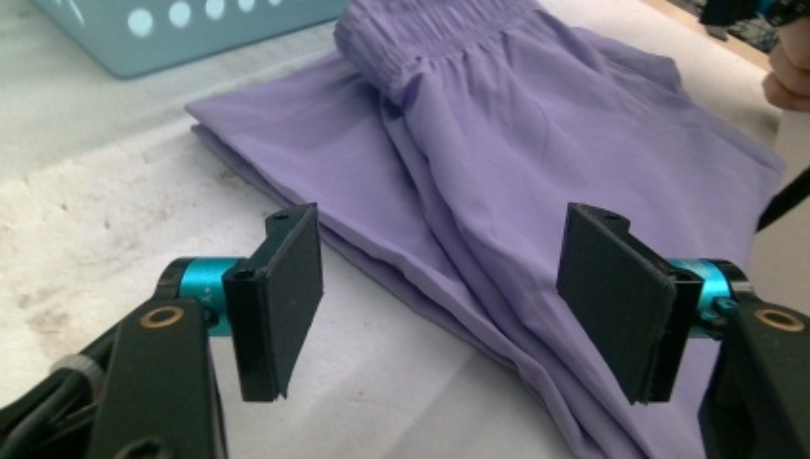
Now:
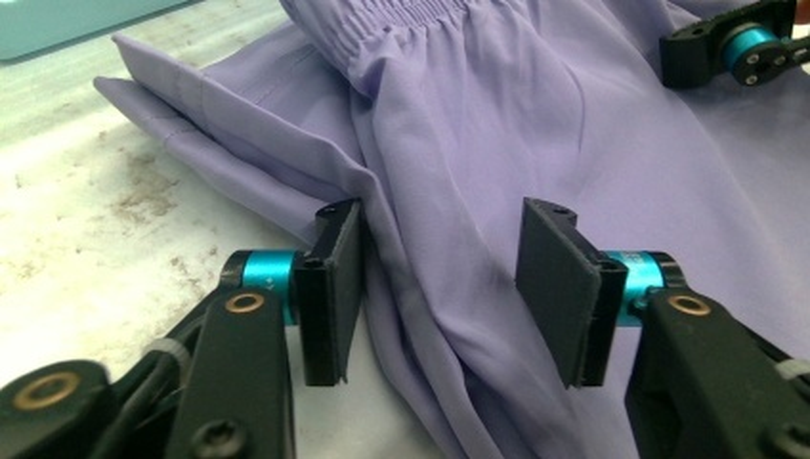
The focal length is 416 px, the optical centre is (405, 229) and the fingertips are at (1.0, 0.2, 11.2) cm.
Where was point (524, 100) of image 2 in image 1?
[505, 115]
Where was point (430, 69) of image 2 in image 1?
[444, 90]
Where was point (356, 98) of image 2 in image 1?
[386, 112]
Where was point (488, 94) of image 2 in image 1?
[480, 110]
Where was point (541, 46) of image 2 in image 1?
[515, 80]
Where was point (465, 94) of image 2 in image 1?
[467, 109]
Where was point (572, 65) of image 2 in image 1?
[535, 95]
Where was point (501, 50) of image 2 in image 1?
[489, 80]
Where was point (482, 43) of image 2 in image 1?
[476, 75]
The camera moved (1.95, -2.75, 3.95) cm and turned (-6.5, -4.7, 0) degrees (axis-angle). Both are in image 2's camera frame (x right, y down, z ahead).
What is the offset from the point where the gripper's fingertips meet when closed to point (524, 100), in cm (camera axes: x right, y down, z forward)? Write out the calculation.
Same point in image 1: (505, 115)
Lens distortion: small
Corrected for the turn = (505, 115) rotated by (6.5, 4.7, 0) degrees = (547, 59)
Disparity in y = 59 − 100 = -41 px
Pixels from centre = 59 − 229 = -170 px
Depth = (focal length × move down − pixels from centre × move ahead) / disparity = (416 × (-2.75) − (-170) × 3.95) / (-41) = (-1144 − (-671.5)) / (-41) = -472.5 / (-41) = 11.5 cm
Right of the camera = (x − centre x) × depth / focal length = (524 − 405) × 11.5 / 416 = 3.3 cm
Down from the camera = (y − centre y) × depth / focal length = (100 − 229) × 11.5 / 416 = -3.6 cm
Offset = (right, down, depth) − fingertips = (3.3, -3.6, 11.5) − (1.0, 0.2, 11.2) = (2.3, -3.8, 0.3) cm
Is that point where the fingertips would close? no
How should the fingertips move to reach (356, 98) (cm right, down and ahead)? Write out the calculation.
Same point in image 1: (386, 112)
Lens distortion: small
Corrected for the turn = (386, 112) rotated by (6.5, 4.7, 0) degrees = (420, 59)
Disparity in x = 420 − 356 = 64 px
Pixels from centre = 420 − 405 = 15 px
Depth = (focal length × move right − pixels from centre × move ahead) / disparity = (416 × 1.95 − 15 × 3.95) / 64 = (811.2 − 59.25) / 64 = 751.95 / 64 = 11.7 cm
Right of the camera = (x − centre x) × depth / focal length = (356 − 405) × 11.7 / 416 = -1.4 cm
Down from the camera = (y − centre y) × depth / focal length = (98 − 229) × 11.7 / 416 = -3.7 cm
Offset = (right, down, depth) − fingertips = (-1.4, -3.7, 11.7) − (1.0, 0.2, 11.2) = (-2.4, -3.9, 0.5) cm
Is that point where the fingertips would close? no
